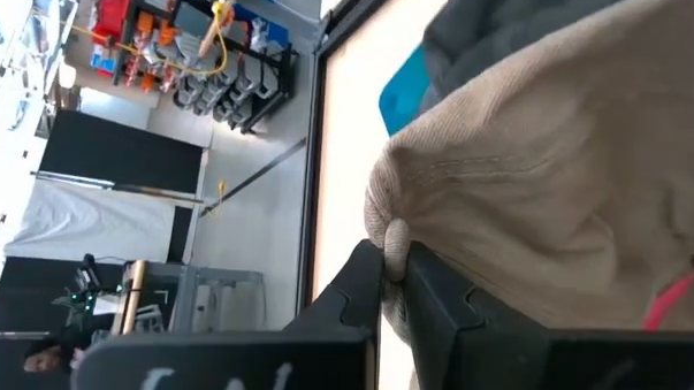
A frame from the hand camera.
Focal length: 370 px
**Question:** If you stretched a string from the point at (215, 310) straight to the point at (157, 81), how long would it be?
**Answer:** 7.3 feet or so.

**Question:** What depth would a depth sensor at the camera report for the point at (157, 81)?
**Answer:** 11.8 feet from the camera.

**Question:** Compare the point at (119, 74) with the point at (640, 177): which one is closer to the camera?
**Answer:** It's the point at (640, 177).

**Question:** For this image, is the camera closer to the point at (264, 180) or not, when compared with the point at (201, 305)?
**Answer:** No.

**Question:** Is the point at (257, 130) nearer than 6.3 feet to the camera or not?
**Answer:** No.

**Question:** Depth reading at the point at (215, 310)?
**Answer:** I'd estimate 9.8 feet.

